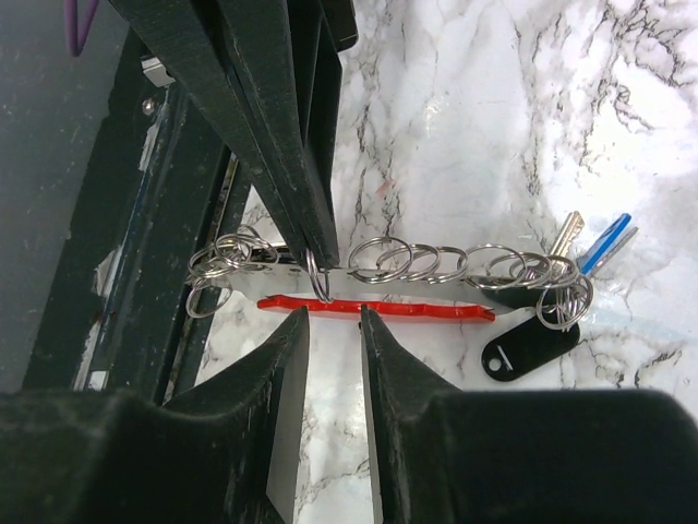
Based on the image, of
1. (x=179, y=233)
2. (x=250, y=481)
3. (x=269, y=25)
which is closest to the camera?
(x=250, y=481)

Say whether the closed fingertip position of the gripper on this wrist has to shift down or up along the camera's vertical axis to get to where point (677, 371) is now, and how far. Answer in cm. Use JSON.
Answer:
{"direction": "down", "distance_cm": 2.8}

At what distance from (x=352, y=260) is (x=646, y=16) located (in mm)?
195

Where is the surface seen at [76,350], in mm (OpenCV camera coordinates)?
(-202, 63, 311)

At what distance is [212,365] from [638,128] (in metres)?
0.27

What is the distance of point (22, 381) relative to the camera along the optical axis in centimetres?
32.5

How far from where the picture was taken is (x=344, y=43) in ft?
0.52

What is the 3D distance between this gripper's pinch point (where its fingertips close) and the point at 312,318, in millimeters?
107

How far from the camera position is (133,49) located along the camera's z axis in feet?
1.11

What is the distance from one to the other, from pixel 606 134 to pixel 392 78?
4.87 inches

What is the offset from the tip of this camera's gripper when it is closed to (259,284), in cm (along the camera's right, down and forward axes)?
(-3.0, -1.2, 1.8)

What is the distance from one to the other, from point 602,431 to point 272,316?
0.793 feet

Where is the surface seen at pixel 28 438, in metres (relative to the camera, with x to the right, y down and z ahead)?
(-0.024, 0.013, 0.032)

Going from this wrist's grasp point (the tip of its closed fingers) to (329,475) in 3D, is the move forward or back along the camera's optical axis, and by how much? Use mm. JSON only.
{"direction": "forward", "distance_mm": 87}

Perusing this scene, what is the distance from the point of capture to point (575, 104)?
0.725 ft

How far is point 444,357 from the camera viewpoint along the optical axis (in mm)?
225

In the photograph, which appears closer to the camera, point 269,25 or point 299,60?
point 269,25

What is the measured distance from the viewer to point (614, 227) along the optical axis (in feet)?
0.67

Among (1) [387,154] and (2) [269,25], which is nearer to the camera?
(2) [269,25]

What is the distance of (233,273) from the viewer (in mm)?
160

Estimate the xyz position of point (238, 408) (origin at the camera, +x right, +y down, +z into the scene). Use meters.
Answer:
(-0.018, 0.023, 0.069)

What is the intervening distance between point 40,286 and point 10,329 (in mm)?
45

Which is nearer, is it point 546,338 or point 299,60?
point 299,60

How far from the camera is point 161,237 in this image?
304 mm

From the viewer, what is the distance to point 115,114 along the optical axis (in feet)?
1.10

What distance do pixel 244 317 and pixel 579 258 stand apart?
0.19 metres

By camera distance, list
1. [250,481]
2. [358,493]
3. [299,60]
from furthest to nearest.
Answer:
[358,493]
[299,60]
[250,481]
